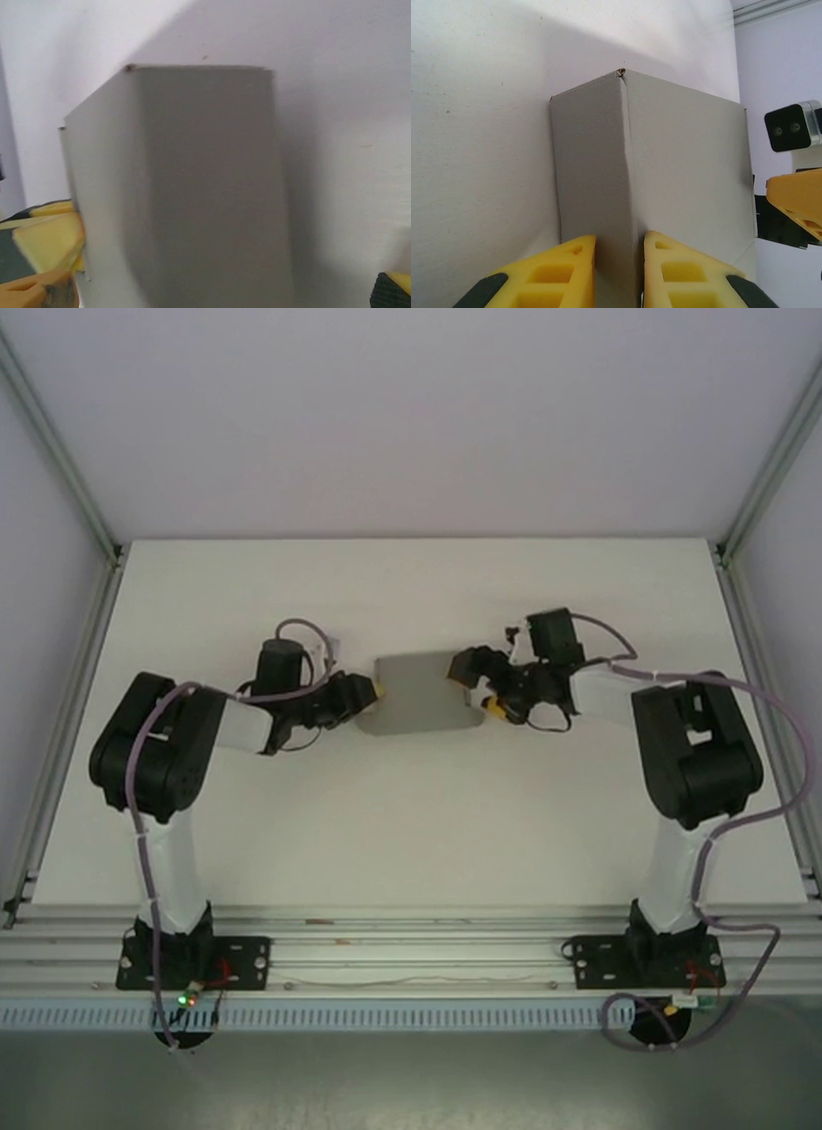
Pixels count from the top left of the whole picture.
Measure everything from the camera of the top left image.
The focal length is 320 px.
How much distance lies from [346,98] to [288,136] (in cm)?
2.5

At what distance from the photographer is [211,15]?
141 mm

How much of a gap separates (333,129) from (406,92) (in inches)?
0.94

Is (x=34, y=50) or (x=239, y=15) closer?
(x=239, y=15)

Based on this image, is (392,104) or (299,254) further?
(299,254)

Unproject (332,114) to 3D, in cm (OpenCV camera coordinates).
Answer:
(4.1, -1.3, 10.1)

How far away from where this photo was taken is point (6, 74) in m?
0.582

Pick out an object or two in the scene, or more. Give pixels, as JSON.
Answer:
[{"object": "box", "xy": [196, 218]}]

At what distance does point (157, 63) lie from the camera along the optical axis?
0.592 ft

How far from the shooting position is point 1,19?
0.541 meters

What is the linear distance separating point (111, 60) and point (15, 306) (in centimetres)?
18.5

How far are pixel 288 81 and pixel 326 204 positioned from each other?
45mm

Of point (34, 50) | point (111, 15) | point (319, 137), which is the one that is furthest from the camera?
point (34, 50)

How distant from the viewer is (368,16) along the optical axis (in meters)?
0.089

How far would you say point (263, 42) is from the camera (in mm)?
120

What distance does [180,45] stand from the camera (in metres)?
0.161

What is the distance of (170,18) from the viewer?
0.165 metres

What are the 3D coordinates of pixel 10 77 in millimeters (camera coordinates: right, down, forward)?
(-331, -129, 564)
